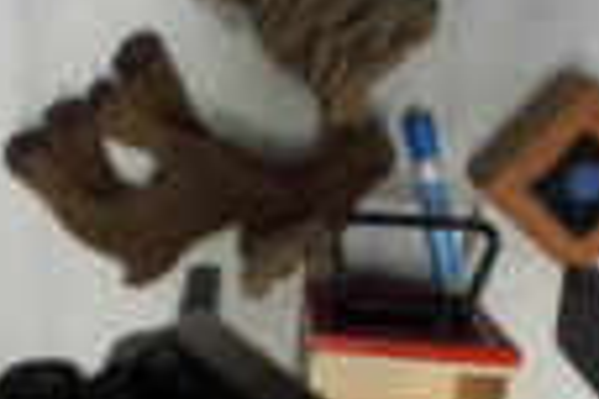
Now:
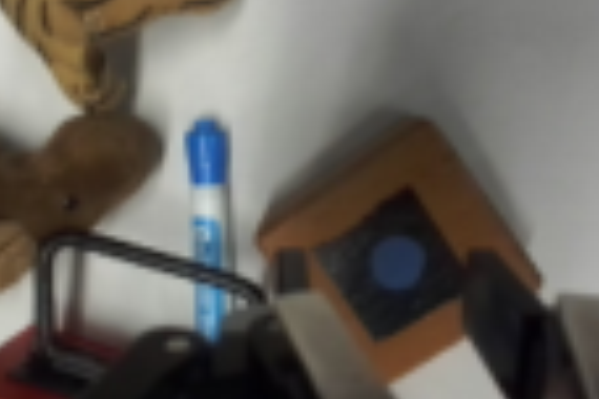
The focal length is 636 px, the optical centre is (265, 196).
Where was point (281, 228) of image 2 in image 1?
[499, 177]
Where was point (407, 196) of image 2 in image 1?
[587, 136]
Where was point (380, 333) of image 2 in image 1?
[580, 233]
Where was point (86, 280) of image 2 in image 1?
[342, 244]
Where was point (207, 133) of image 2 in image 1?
[421, 121]
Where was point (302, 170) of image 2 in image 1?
[489, 131]
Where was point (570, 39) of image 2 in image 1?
out of view
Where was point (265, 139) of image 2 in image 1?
[459, 114]
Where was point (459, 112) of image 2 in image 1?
out of view
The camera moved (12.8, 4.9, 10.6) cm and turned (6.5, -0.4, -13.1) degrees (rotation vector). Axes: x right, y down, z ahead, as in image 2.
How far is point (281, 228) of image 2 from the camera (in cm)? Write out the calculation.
Match in image 1: (499, 177)
Lens distortion: small
Without the rotation = (499, 177) rotated by (-6.5, 0.4, 13.1) degrees = (496, 303)
Shift in x = 496 - 281 = 215 px
Pixels from centre = 496 - 265 = 231 px
Depth = (focal length * move right - pixels from centre * move ahead) / shift = (636 * 12.8 - 231 * 10.6) / 215 = (8140.8 - 2448.6) / 215 = 5692.2 / 215 = 26.5 cm
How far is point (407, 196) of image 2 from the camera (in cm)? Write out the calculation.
Match in image 1: (587, 136)
Lens distortion: small
Without the rotation = (587, 136) rotated by (-6.5, 0.4, 13.1) degrees = (590, 283)
Shift in x = 590 - 407 = 183 px
Pixels from centre = 590 - 265 = 325 px
Depth = (focal length * move right - pixels from centre * move ahead) / shift = (636 * 12.8 - 325 * 10.6) / 183 = (8140.8 - 3445) / 183 = 4695.8 / 183 = 25.7 cm
